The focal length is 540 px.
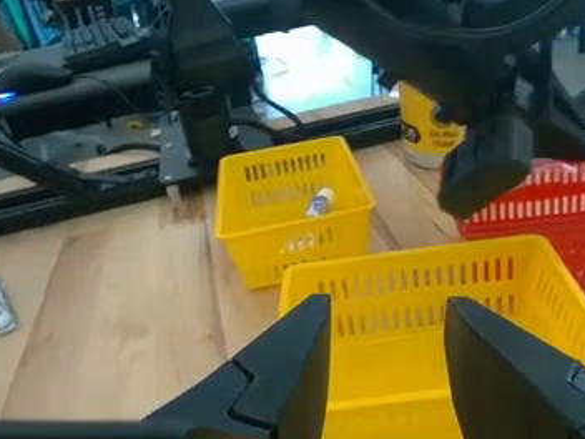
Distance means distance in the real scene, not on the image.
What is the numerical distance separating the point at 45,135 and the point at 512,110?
791 mm

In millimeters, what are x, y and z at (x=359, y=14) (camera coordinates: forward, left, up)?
(275, -35, 105)

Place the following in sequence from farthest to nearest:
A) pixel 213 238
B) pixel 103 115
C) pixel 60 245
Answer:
pixel 103 115 → pixel 60 245 → pixel 213 238

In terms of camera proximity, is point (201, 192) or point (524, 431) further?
point (201, 192)

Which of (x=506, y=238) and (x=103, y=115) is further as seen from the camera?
(x=103, y=115)

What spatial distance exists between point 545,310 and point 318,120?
1.422ft

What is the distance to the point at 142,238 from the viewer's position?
51.6 cm

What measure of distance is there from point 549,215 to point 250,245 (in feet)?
0.76

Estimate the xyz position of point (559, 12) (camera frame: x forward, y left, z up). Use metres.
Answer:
(0.249, -0.129, 0.100)

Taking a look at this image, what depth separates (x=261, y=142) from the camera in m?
0.61

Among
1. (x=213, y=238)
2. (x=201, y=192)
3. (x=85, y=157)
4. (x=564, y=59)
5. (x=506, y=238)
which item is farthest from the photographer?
(x=564, y=59)

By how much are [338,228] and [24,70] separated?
2.288 feet

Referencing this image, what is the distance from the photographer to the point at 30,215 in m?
0.58

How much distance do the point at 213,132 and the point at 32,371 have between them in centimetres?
29.9

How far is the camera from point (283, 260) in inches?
15.38

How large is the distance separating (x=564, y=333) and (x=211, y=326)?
8.93 inches

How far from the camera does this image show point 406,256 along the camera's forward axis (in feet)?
0.98

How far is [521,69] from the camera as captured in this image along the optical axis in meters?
0.29

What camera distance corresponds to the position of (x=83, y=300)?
1.446ft

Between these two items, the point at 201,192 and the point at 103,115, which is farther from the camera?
the point at 103,115

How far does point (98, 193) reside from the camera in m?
0.58

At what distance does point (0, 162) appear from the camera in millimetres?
561

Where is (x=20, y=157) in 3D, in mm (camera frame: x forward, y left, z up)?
(563, 267, 62)
